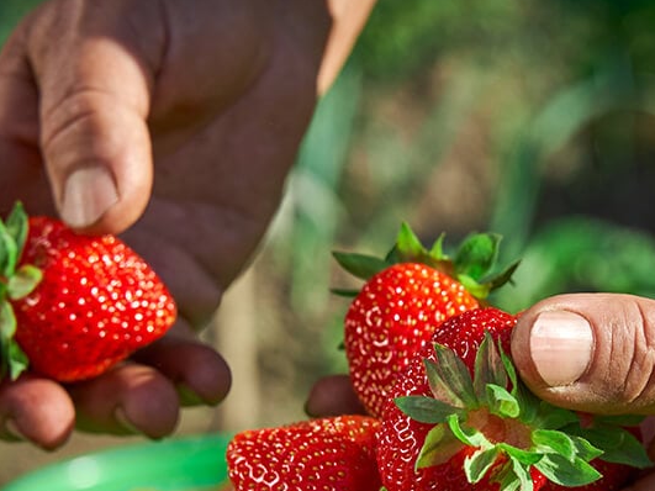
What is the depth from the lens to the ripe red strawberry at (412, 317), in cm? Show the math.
Opposite edges: (499, 235), (352, 385)
Physical size across the line of sight ≈ 5.0 cm
Size in the image = √((499 - 352)² + (385 - 235)²) = 210 px
Focal length ≈ 2200 px
Distance = focal length × physical size / size in the image = 2200 × 5.0 / 210 = 52.4 cm
